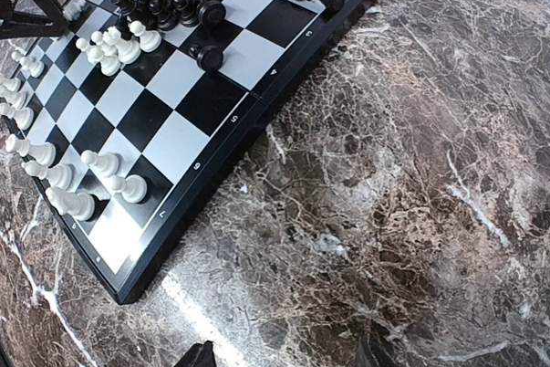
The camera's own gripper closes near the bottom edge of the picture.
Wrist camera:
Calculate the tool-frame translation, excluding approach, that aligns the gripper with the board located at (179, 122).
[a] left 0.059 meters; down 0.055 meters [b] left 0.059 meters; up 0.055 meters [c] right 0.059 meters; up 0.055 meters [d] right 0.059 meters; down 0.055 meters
b

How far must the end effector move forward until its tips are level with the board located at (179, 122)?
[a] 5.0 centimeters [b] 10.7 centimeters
b

